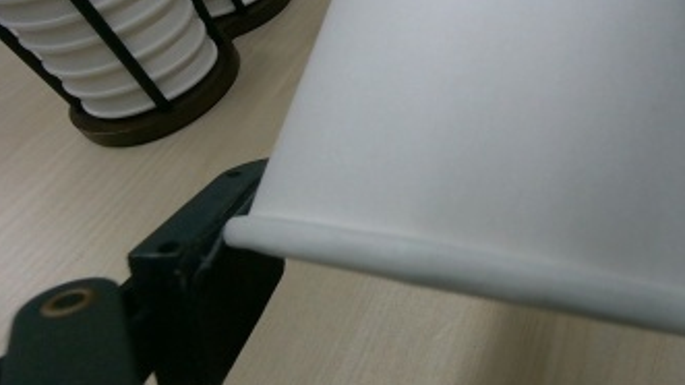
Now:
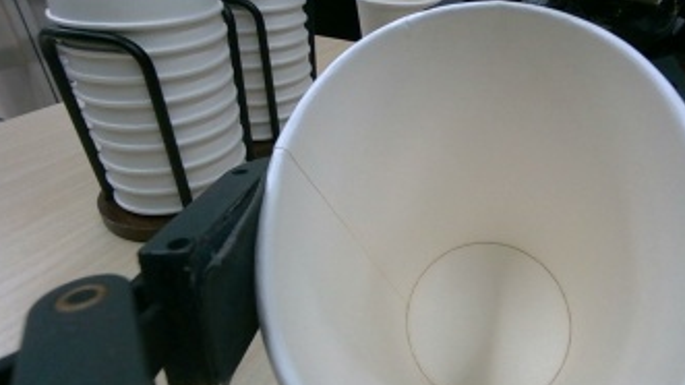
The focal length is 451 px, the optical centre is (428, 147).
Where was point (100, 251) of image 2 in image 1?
[88, 164]
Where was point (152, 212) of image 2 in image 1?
[123, 113]
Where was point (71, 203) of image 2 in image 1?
[49, 124]
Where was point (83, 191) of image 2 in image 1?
[57, 110]
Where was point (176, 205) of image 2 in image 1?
[147, 102]
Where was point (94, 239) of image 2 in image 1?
[79, 153]
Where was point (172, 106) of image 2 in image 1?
out of view
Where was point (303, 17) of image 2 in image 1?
out of view
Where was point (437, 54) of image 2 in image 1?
out of view
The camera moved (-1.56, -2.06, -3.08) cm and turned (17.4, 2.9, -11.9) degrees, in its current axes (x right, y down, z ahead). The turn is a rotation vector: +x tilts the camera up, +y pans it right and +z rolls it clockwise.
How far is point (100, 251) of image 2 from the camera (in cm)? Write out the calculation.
In image 1: (88, 164)
Lens distortion: small
With the camera's turn undone = (88, 164) rotated by (-17.4, -2.9, 11.9) degrees = (27, 229)
Parallax in x = 27 − 100 = -73 px
Pixels from centre = 27 − 428 = -401 px
Depth = (focal length × move right − pixels from centre × move ahead) ÷ parallax = (451 × (-1.56) − (-401) × (-3.08)) ÷ (-73) = (-703.56 − 1235.08) ÷ (-73) = -1938.64 ÷ (-73) = 26.6 cm
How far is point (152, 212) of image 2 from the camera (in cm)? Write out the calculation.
In image 1: (123, 113)
Lens distortion: small
With the camera's turn undone = (123, 113) rotated by (-17.4, -2.9, 11.9) degrees = (88, 184)
Parallax in x = 88 − 152 = -64 px
Pixels from centre = 88 − 428 = -340 px
Depth = (focal length × move right − pixels from centre × move ahead) ÷ parallax = (451 × (-1.56) − (-340) × (-3.08)) ÷ (-64) = (-703.56 − 1047.2) ÷ (-64) = -1750.76 ÷ (-64) = 27.4 cm
